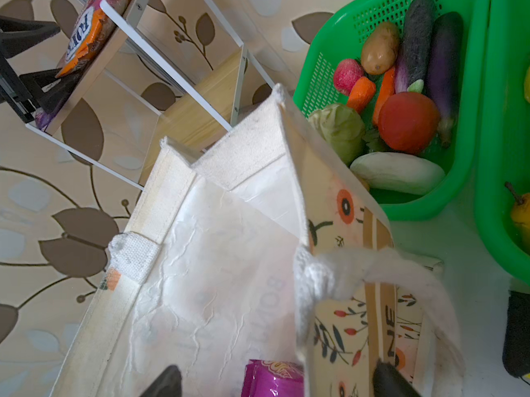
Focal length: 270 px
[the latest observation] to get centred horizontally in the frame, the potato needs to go left.
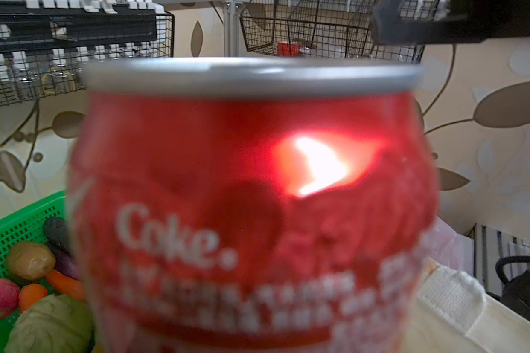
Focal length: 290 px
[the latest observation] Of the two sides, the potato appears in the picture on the left.
